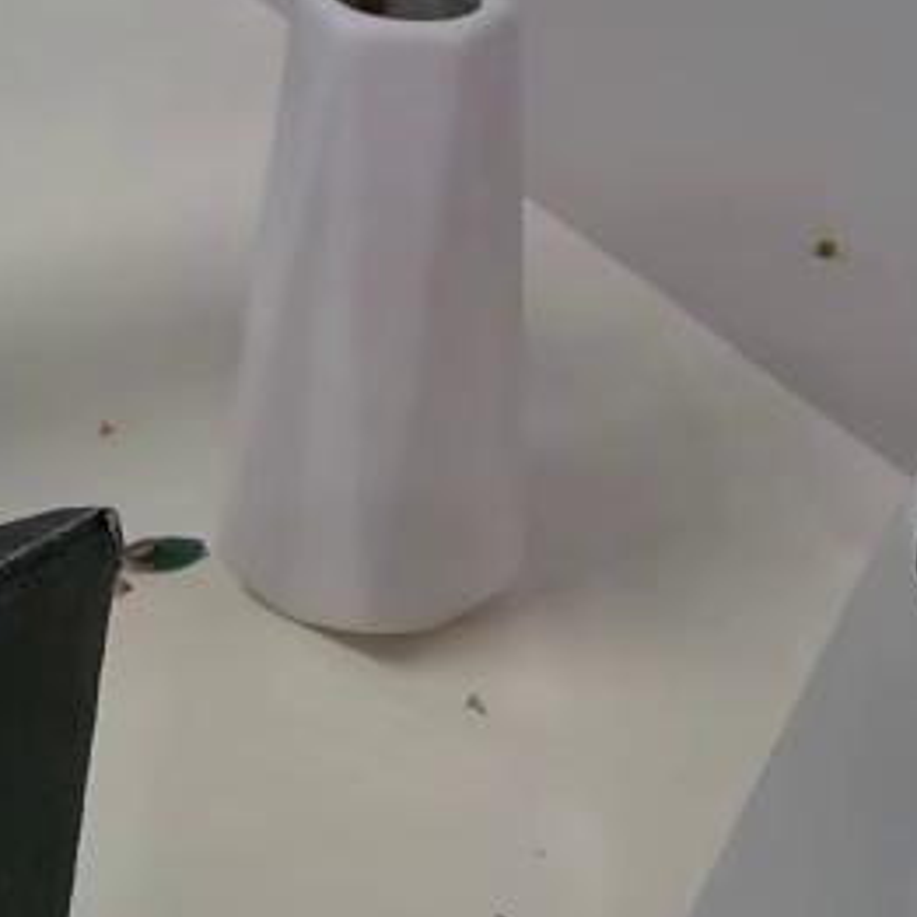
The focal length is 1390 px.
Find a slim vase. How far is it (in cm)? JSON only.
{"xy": [376, 316], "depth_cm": 30.1}
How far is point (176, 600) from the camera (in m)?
0.360
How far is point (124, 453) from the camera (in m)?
0.409
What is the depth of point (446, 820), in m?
0.312
